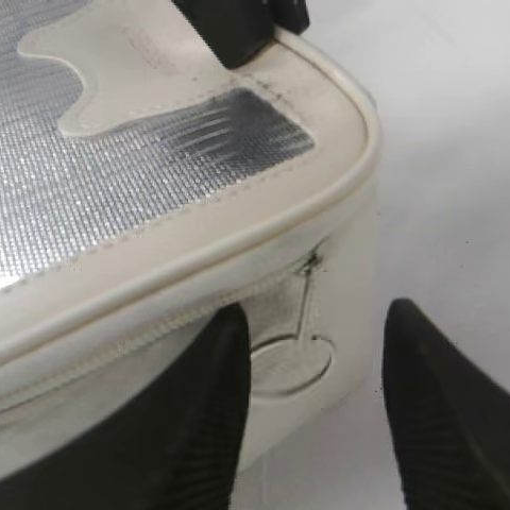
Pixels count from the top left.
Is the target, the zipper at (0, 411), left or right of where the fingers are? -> Left.
